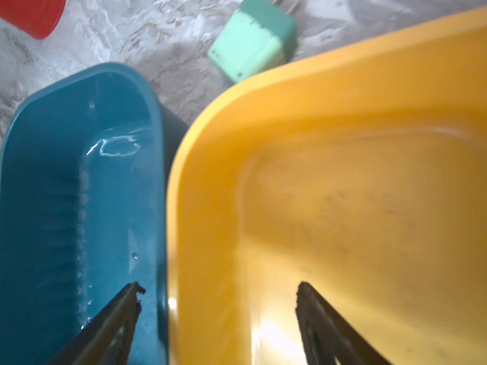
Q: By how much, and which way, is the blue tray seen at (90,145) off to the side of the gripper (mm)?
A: left: 133 mm
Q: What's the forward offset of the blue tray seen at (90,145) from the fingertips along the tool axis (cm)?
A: 14 cm
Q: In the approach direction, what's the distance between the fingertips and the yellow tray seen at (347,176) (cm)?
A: 5 cm
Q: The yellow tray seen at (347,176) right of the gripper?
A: yes
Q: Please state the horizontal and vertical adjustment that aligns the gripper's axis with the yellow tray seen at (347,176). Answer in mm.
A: right: 75 mm and up: 34 mm
